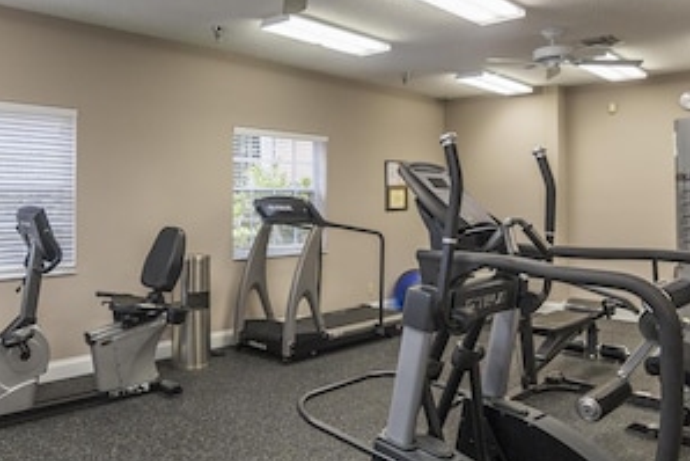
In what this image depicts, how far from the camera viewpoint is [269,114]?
6.22m

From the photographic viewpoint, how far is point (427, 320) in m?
2.21

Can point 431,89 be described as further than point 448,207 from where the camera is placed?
Yes

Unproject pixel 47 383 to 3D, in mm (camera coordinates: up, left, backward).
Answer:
(-1108, 2196, -4467)

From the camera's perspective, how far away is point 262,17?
4.60m

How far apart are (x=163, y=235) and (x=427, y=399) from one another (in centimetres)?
290

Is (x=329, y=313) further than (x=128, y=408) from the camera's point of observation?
Yes

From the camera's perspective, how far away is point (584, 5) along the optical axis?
4516 mm

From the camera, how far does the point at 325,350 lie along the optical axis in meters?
5.78

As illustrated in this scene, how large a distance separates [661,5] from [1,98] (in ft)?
15.3

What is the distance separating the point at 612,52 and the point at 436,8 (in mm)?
2236

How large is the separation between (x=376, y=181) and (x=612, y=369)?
3215 millimetres

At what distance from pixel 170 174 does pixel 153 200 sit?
275mm

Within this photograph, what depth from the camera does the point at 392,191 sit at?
787 cm

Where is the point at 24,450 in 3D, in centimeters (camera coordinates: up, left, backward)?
(-119, 175, -333)

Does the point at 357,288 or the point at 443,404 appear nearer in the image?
the point at 443,404

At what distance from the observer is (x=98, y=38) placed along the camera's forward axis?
4659 mm

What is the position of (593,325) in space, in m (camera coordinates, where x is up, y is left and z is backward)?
(-0.75, -2.01, -5.72)

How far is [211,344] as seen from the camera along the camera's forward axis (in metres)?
5.65

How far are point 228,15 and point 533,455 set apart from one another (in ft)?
11.3

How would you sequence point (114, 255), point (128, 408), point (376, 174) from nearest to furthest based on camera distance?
point (128, 408), point (114, 255), point (376, 174)

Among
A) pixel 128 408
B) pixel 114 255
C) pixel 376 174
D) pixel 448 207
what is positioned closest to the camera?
pixel 448 207

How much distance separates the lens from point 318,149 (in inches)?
275
